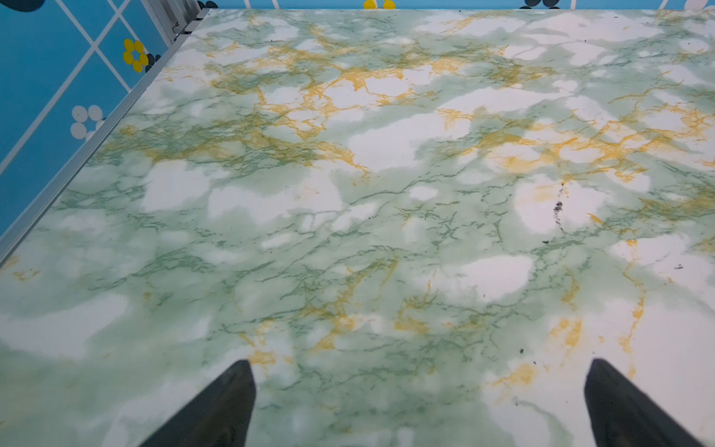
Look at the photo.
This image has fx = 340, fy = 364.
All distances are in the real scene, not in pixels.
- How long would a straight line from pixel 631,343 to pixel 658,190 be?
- Roughly 10.2 cm.
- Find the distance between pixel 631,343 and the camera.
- 14.8 cm from the camera.
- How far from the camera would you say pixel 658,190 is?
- Estimated at 18.6 cm.
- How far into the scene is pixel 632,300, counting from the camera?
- It's 15.7 cm away.
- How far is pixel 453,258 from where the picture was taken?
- It's roughly 18.6 cm from the lens.
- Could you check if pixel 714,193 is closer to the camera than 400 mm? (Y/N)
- Y
